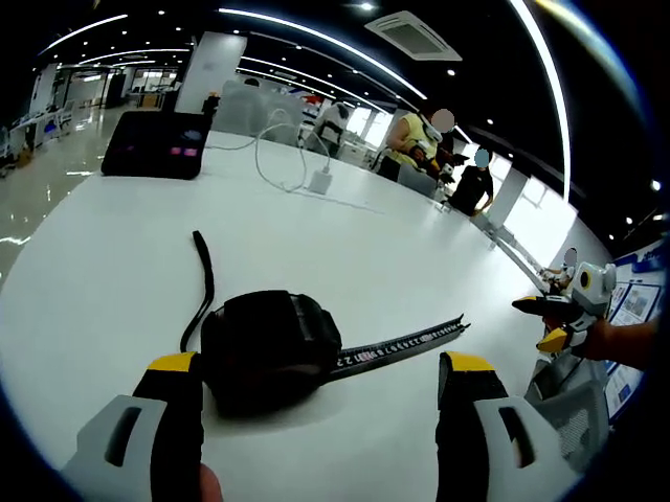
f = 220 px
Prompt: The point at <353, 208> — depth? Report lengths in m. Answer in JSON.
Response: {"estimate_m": 0.546}

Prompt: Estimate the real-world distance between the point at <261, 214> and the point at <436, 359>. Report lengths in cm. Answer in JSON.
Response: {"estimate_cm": 33.7}

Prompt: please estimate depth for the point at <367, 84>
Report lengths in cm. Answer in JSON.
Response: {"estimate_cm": 462.2}

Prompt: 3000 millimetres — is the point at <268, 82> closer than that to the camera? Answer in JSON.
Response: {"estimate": false}

